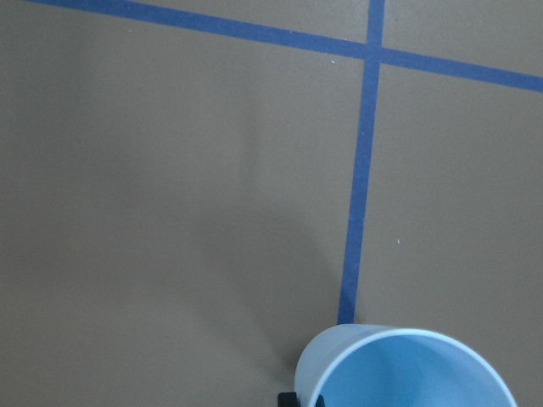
### Need depth of pixel (79, 36) from the camera. (in m) Return JSON.
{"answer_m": 0.209}

### I'd like the distance from the camera to pixel (439, 85). (in m) Return JSON.
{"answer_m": 0.240}

### dist pixel (205, 184) to pixel (79, 36), in m? Return JSON.
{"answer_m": 0.103}

### How much distance separates the camera from pixel (148, 253), in m? Return JSON.
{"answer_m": 0.211}

